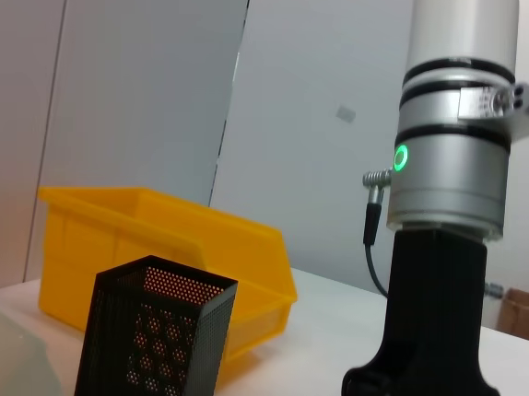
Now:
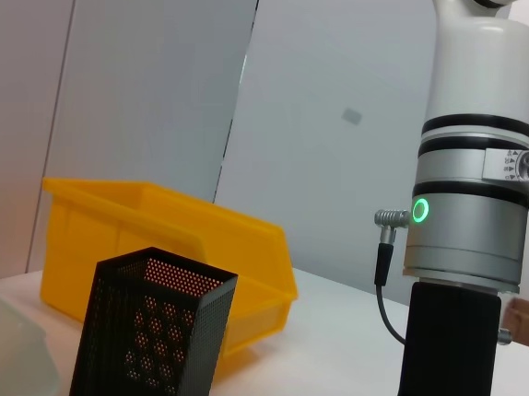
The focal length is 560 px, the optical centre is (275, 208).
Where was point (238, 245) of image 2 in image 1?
[236, 249]
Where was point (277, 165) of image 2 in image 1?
[273, 165]
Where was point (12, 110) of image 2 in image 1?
[5, 119]
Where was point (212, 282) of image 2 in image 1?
[212, 289]
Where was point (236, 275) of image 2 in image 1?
[236, 281]
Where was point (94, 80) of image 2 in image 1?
[87, 87]
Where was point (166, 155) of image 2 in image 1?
[161, 159]
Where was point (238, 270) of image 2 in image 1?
[237, 275]
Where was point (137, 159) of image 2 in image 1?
[132, 164]
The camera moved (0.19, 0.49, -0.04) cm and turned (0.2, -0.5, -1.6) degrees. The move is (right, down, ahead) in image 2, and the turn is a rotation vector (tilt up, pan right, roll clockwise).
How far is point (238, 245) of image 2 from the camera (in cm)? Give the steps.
In image 1: (236, 249)
Lens distortion: small
Without the rotation = (236, 249) rotated by (-0.2, 0.5, 1.6) degrees = (240, 250)
Shift in y = 250 - 245 = 5 px, too small to triangulate
Depth ~ 57.2 cm
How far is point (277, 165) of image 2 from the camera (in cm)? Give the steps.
In image 1: (273, 165)
Lens distortion: small
Without the rotation = (273, 165) rotated by (-0.2, 0.5, 1.6) degrees = (279, 167)
Shift in x = 279 - 277 = 2 px, too small to triangulate
Depth ~ 96.8 cm
